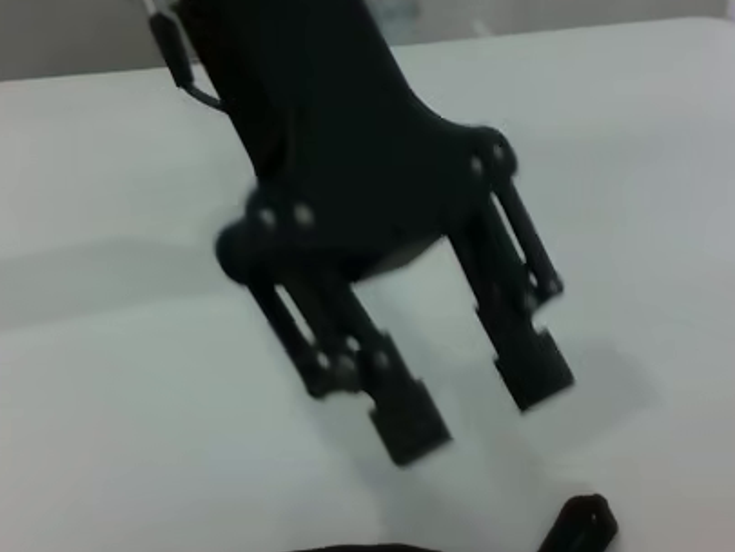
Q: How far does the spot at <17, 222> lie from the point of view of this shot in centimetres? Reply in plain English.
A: Around 55.9 centimeters.
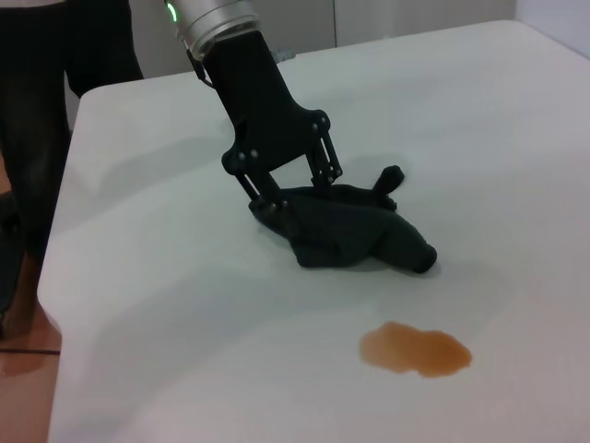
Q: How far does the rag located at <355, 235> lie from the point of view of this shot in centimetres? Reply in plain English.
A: Around 38.3 centimeters.
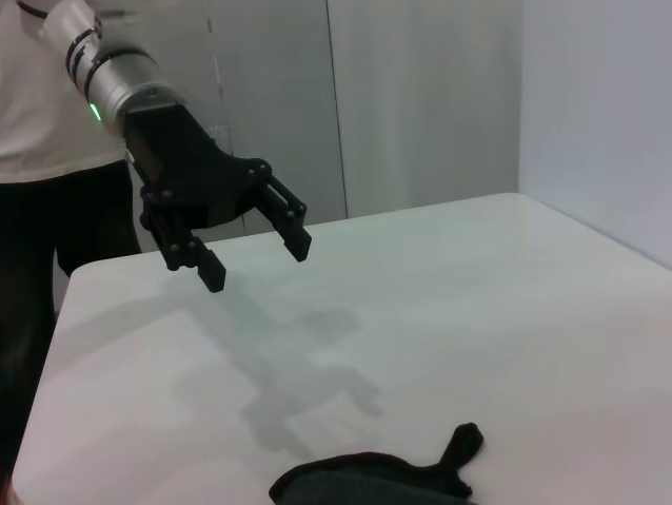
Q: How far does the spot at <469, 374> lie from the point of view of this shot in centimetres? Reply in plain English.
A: Around 49.1 centimeters.
